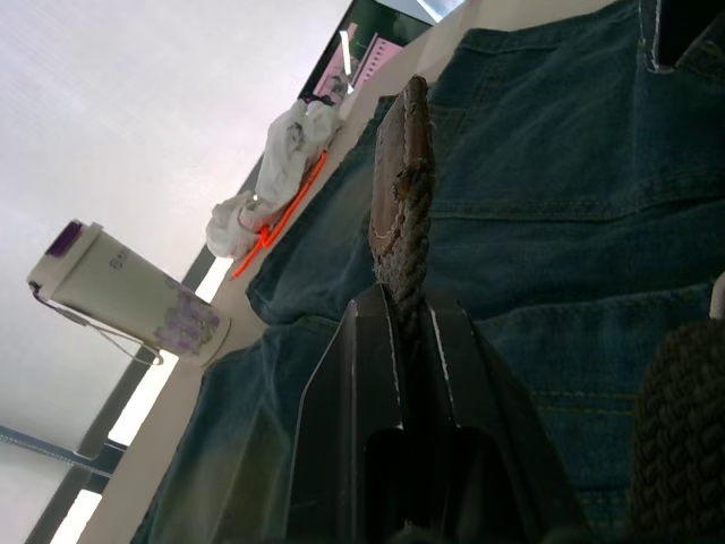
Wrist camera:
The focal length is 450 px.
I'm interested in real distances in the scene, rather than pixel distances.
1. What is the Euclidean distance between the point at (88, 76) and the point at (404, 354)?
90.7 cm
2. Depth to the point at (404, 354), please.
7.7 cm
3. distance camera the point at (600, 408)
14.5 cm
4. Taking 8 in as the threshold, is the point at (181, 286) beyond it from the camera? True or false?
True
